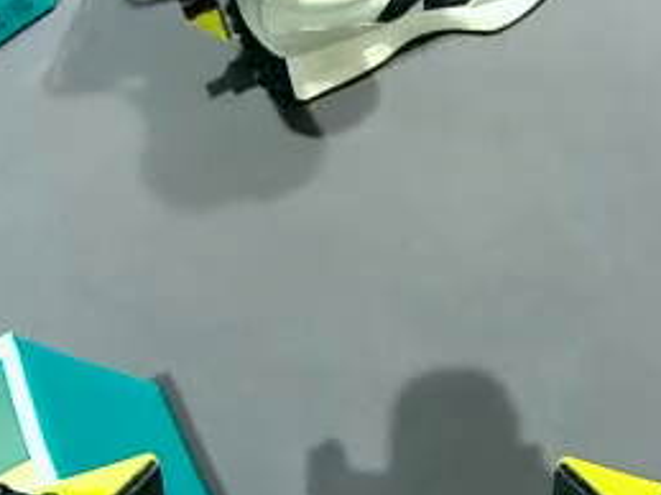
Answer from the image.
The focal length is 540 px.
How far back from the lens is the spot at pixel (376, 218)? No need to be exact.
334 mm.

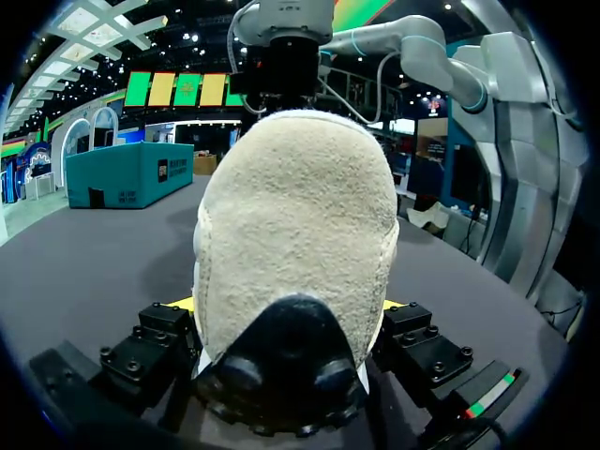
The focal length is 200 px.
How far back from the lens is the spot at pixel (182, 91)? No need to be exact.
3639 mm.

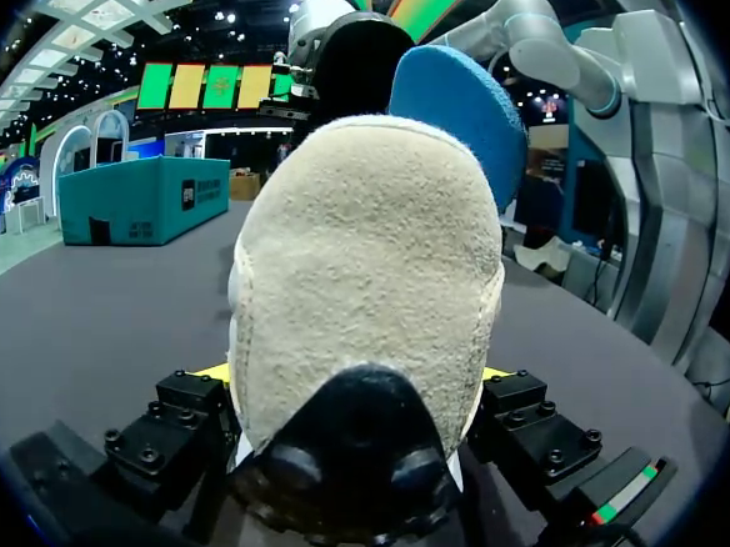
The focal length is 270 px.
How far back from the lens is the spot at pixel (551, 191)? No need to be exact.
2805 mm.

